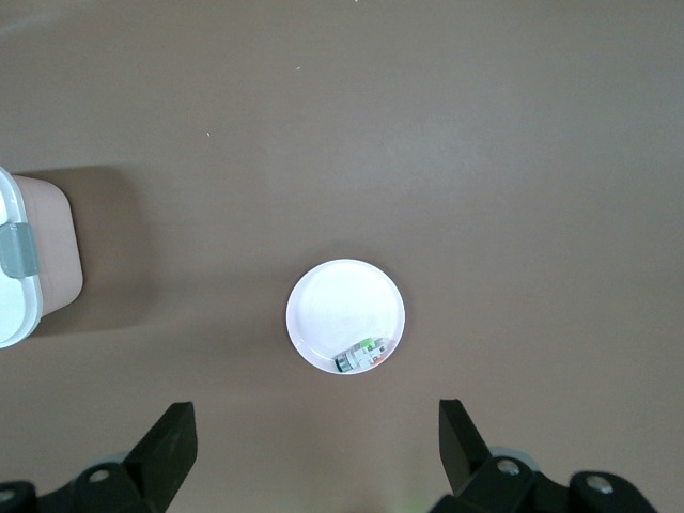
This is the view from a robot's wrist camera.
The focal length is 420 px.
width check, the white plate vs 30 cm: is it wider
Yes or no?
no

What's the z-distance of the white plate from the camera in centimetres? Digits only.
65.1

